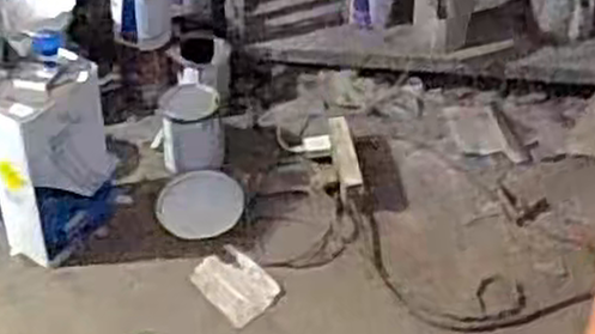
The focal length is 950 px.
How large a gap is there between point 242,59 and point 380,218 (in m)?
0.418

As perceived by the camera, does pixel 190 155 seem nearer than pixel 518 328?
No

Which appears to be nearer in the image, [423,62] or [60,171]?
[60,171]

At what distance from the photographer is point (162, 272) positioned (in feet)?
4.912

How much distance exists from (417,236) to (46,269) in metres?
0.619

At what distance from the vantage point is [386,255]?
5.216 feet

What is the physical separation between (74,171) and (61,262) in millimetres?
156

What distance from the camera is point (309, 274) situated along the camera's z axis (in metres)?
1.534

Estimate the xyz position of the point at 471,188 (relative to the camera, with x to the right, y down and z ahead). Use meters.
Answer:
(0.312, 0.038, 1.729)

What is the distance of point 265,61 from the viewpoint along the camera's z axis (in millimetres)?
1832

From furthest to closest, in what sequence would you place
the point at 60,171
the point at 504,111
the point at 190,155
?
1. the point at 504,111
2. the point at 190,155
3. the point at 60,171

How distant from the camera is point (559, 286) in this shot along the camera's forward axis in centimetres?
154.6

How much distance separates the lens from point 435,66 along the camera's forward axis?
1.850m

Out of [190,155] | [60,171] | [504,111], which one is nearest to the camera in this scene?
[60,171]

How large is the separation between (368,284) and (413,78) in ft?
1.592

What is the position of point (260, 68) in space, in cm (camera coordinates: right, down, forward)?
(-7.1, -18.9, 182.1)

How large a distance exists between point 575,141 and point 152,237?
820 mm

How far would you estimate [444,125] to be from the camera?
1.819 metres

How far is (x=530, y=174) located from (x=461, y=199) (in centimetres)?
15.4

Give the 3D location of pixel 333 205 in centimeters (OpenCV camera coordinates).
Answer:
(6.2, 6.6, 164.5)

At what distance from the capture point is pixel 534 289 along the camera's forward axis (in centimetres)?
154.8

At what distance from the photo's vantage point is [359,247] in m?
1.584

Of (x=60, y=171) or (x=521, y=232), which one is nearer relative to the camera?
(x=60, y=171)
